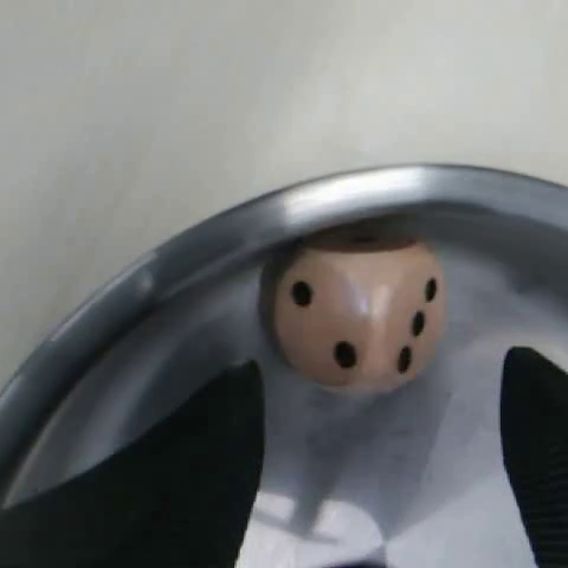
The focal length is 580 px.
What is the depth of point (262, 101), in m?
0.143
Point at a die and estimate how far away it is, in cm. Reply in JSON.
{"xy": [361, 296], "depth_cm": 11.9}
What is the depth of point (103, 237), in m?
0.135
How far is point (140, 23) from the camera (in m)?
0.136
